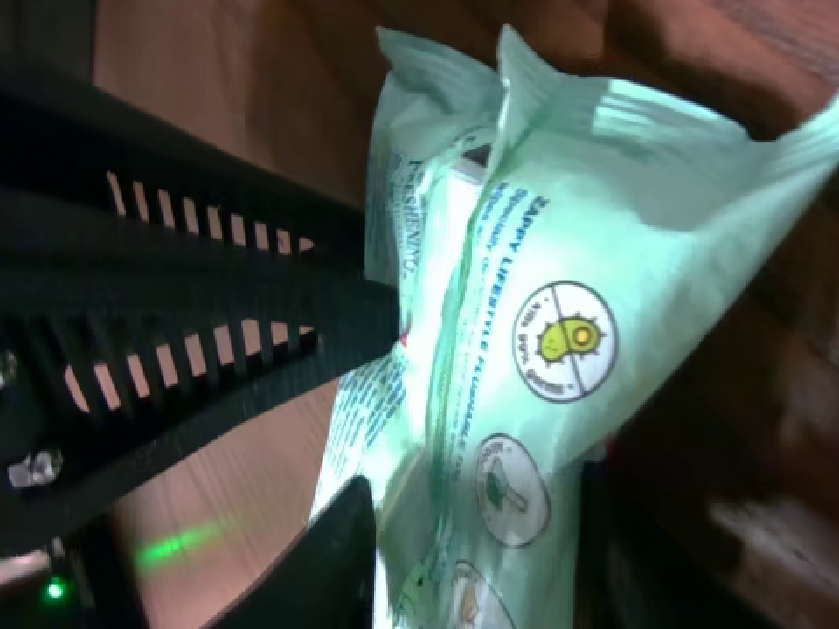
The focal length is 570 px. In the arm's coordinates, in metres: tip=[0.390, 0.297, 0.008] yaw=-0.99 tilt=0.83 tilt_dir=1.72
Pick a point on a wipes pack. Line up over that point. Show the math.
Wipes pack: at (626, 221)
Going straight down, the gripper lands at: (462, 520)
Error right in the image ≈ 0.030 m
Error up in the image ≈ 0.049 m
Image right, in the arm's axes = (cos(yaw), sin(yaw)) = (cos(-0.99), sin(-0.99)) = (0.549, -0.836)
Image up, in the arm's axes = (-sin(yaw), cos(yaw)) = (0.836, 0.549)
Move = error right × image right + error up × image up = 0.030 × (0.549, -0.836) + 0.049 × (0.836, 0.549) = (0.057, 0.002) m
Goal = tip + move = (0.390, 0.297) + (0.057, 0.002) = (0.447, 0.299) m
Distance to move = √(0.057² + 0.002²) = 0.057 m
Lined up before the move (within 0.02 m)? 0.057 ≥ 0.02, so no
